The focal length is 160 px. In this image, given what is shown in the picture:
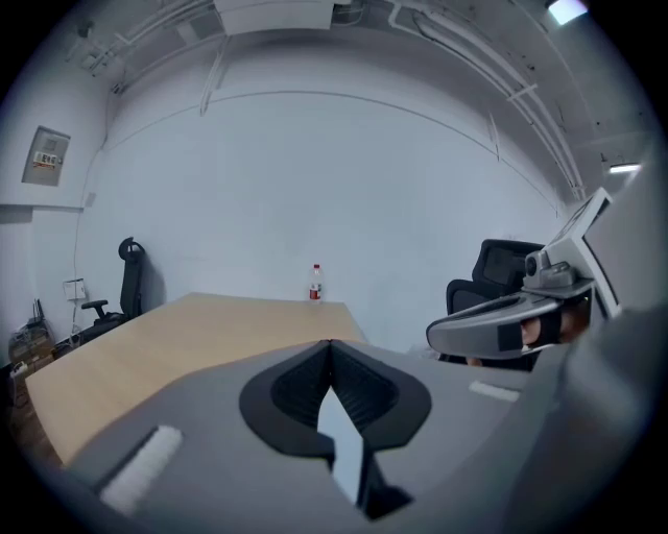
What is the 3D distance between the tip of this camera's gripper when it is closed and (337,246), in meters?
0.818

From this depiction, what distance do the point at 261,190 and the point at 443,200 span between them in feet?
3.998

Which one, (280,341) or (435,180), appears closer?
(280,341)

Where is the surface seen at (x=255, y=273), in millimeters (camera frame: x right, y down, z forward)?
(-456, 56, 879)

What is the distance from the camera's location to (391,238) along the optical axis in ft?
3.094

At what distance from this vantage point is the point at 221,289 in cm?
86.6

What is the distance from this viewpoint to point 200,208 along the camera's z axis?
78.0 cm

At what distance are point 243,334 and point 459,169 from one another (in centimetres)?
175.9

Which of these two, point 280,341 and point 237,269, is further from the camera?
point 237,269

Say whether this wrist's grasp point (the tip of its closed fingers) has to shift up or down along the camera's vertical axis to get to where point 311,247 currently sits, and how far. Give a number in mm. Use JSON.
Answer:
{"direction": "up", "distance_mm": 150}

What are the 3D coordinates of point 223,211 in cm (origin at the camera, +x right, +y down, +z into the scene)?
(-64.4, -31.8, 80.5)

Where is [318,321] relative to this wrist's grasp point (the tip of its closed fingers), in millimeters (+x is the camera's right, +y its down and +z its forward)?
(-68, 209, 583)

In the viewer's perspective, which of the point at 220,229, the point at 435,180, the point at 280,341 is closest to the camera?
the point at 280,341

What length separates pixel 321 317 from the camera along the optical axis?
738mm

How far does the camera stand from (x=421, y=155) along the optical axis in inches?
35.24

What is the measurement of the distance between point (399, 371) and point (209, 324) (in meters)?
0.755

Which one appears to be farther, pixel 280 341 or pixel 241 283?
pixel 241 283

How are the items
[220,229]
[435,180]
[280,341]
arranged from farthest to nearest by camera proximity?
[435,180], [220,229], [280,341]

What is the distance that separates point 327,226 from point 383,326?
2.504ft

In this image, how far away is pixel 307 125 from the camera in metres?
0.787

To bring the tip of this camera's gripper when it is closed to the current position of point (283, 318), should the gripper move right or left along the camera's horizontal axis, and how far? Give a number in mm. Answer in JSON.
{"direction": "left", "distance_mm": 235}

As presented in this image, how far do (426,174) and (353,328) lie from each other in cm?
110.1

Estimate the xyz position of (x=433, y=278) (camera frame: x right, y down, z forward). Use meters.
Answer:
(0.728, 0.105, 1.012)

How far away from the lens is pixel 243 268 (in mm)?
866

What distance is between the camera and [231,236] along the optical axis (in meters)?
0.832

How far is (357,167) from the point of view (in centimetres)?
86.2

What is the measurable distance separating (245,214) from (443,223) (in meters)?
1.305
